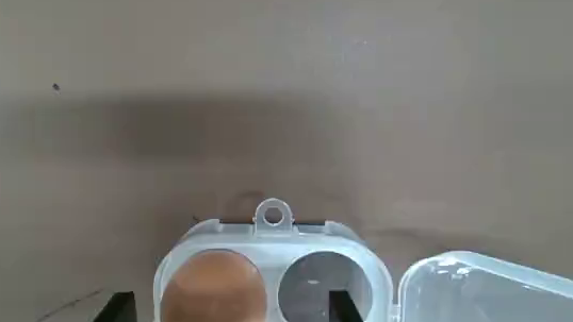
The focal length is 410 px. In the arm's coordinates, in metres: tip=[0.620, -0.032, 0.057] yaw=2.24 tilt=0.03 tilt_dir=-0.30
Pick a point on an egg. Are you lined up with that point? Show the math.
Egg: pixel (215, 308)
Where the gripper would land: (236, 297)
Gap right in the picture ≈ -0.007 m
Gap up in the picture ≈ -0.003 m
Picture right, in the arm's axes = (cos(yaw), sin(yaw)) = (cos(2.24), sin(2.24)) = (-0.620, 0.784)
Picture up, in the arm's axes = (-sin(yaw), cos(yaw)) = (-0.784, -0.620)
Move = gap right × picture right + gap up × picture up = -0.007 × (-0.620, 0.784) + (-0.003) × (-0.784, -0.620) = (0.007, -0.004) m
Goal = tip + move = (0.620, -0.032) + (0.007, -0.004) = (0.627, -0.036) m
Length of the move = √(0.007² + (-0.004)²) = 0.008 m
Lined up (within 0.02 m)? 0.008 < 0.02, so yes
